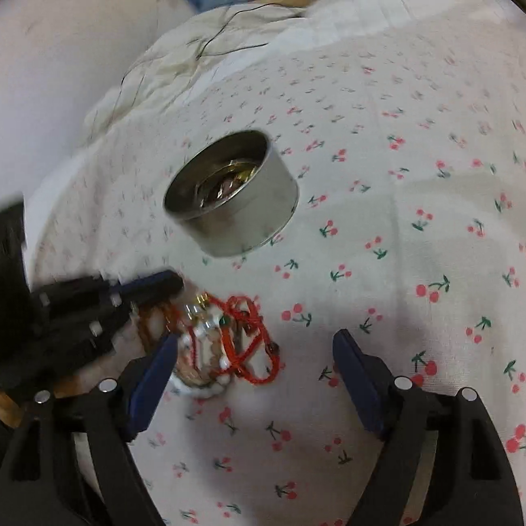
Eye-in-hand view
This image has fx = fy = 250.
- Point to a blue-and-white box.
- I can't see the blue-and-white box here.
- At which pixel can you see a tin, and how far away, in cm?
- column 237, row 226, 16.3 centimeters
